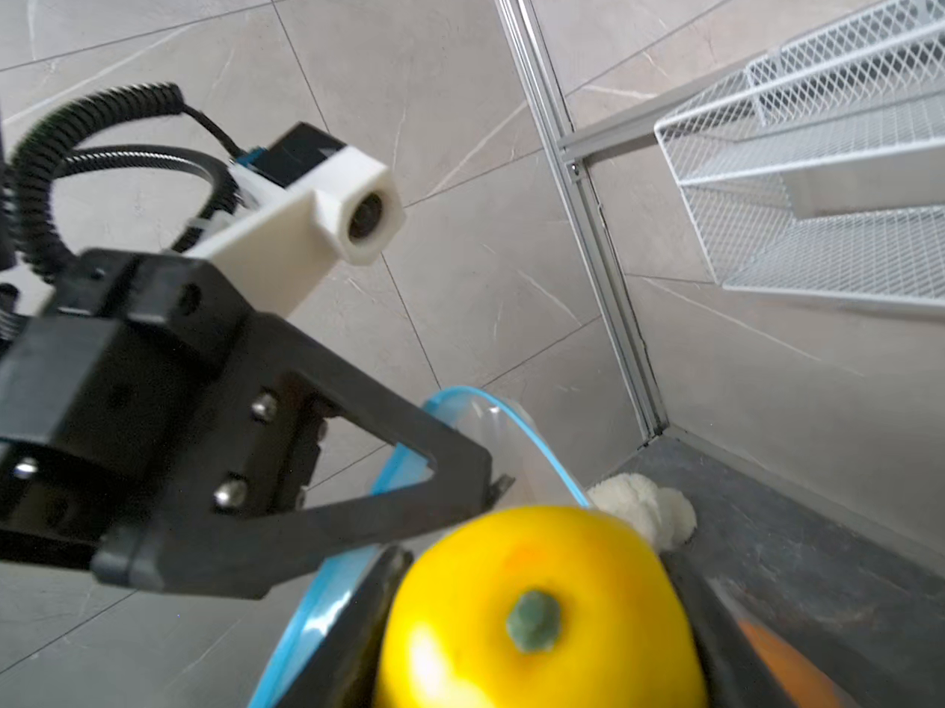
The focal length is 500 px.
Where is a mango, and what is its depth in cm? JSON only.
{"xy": [535, 617], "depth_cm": 6.5}
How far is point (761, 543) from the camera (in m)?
0.511
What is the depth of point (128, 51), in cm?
52.2
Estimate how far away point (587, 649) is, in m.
0.065
